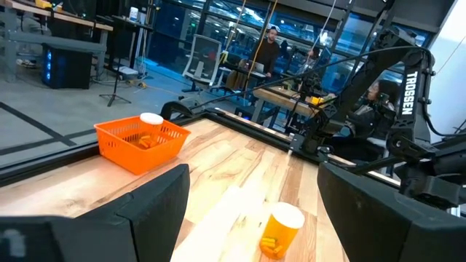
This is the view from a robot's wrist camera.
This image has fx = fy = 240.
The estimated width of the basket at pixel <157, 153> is 15.7 centimetres.
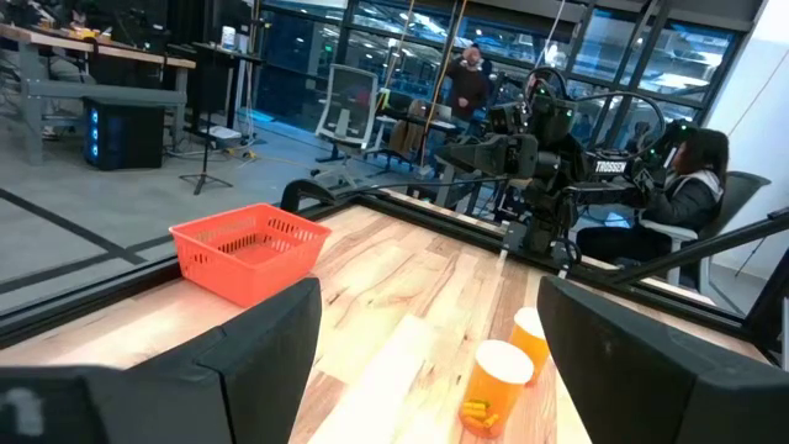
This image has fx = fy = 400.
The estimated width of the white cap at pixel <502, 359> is 4.4 centimetres.
